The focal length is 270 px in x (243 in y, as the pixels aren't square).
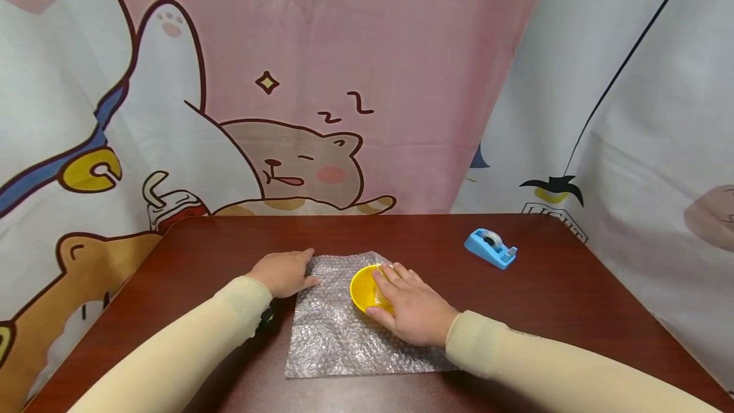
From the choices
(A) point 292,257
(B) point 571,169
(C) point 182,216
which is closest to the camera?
(A) point 292,257

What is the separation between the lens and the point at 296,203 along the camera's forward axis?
690 millimetres

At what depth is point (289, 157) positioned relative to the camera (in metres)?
0.585

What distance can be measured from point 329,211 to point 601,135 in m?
0.613

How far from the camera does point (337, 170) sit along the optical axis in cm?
61.4

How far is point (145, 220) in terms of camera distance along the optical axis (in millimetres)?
579

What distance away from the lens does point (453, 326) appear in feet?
1.169

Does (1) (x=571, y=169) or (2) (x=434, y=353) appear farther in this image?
(1) (x=571, y=169)

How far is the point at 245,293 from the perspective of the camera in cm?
38.4

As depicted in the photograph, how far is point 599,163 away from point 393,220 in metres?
0.464

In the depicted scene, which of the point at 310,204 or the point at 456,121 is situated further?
the point at 310,204

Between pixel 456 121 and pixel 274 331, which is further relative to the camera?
pixel 456 121

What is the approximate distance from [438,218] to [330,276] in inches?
13.89

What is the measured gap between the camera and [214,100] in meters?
0.487

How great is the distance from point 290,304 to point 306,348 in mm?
93

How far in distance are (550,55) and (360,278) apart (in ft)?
1.847

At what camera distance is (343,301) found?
1.659ft

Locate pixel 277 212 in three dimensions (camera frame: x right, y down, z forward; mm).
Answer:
(-216, 12, 709)

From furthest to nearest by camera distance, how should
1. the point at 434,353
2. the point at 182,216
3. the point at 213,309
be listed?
the point at 182,216
the point at 434,353
the point at 213,309

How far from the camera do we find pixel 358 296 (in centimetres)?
46.9

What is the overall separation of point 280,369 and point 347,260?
0.249 m

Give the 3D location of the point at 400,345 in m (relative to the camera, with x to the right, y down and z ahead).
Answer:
(0.067, 0.249, 0.443)

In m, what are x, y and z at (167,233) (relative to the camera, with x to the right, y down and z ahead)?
(-0.455, 0.068, 0.641)
